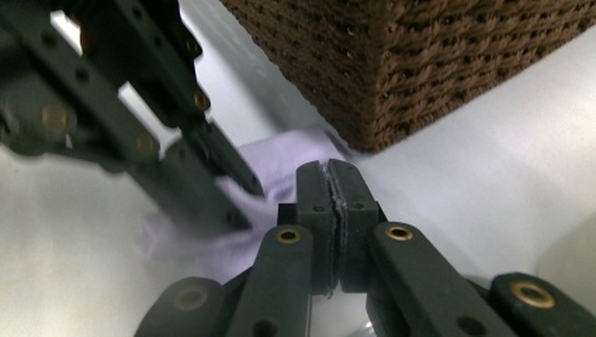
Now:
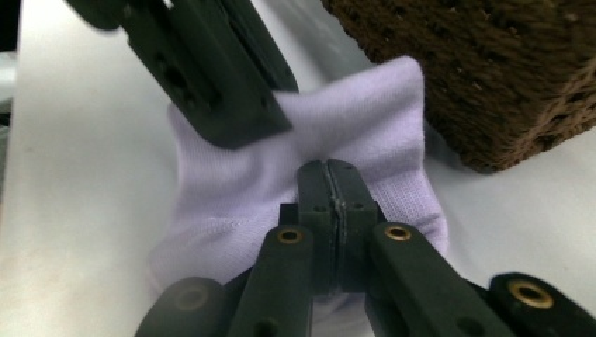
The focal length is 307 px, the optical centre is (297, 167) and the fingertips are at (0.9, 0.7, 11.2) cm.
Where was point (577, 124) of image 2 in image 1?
[422, 113]
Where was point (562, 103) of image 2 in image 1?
[393, 98]
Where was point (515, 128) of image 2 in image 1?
[366, 118]
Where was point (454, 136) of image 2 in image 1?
[342, 130]
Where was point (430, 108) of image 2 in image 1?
[325, 111]
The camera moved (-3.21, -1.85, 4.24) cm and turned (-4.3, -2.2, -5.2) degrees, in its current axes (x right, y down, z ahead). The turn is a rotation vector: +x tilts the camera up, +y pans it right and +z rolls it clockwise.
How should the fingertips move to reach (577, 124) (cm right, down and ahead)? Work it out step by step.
Match in image 1: (422, 113)
Lens distortion: small
Corrected for the turn = (422, 113) rotated by (4.3, 2.2, 5.2) degrees = (444, 100)
Disparity in x = 444 - 577 = -133 px
Pixels from centre = 444 - 297 = 147 px
Depth = (focal length × move right - pixels from centre × move ahead) / disparity = (307 × (-3.21) - 147 × 4.24) / (-133) = (-985.47 - 623.28) / (-133) = -1608.75 / (-133) = 12.1 cm
Right of the camera = (x - centre x) × depth / focal length = (577 - 297) × 12.1 / 307 = 11.0 cm
Down from the camera = (y - centre y) × depth / focal length = (124 - 167) × 12.1 / 307 = -1.7 cm
From the fingertips = (right, down, depth) - fingertips = (11.0, -1.7, 12.1) - (0.9, 0.7, 11.2) = (10.1, -2.4, 0.9) cm
Between the fingers? no
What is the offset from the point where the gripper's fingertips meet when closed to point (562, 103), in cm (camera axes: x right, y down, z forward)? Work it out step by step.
Match in image 1: (393, 98)
Lens distortion: small
Corrected for the turn = (393, 98) rotated by (4.3, 2.2, 5.2) degrees = (415, 82)
Disparity in x = 415 - 562 = -147 px
Pixels from centre = 415 - 297 = 118 px
Depth = (focal length × move right - pixels from centre × move ahead) / disparity = (307 × (-3.21) - 118 × 4.24) / (-147) = (-985.47 - 500.32) / (-147) = -1485.79 / (-147) = 10.1 cm
Right of the camera = (x - centre x) × depth / focal length = (562 - 297) × 10.1 / 307 = 8.7 cm
Down from the camera = (y - centre y) × depth / focal length = (103 - 167) × 10.1 / 307 = -2.1 cm
From the fingertips = (right, down, depth) - fingertips = (8.7, -2.1, 10.1) - (0.9, 0.7, 11.2) = (7.8, -2.8, -1.1) cm
Between the fingers? no
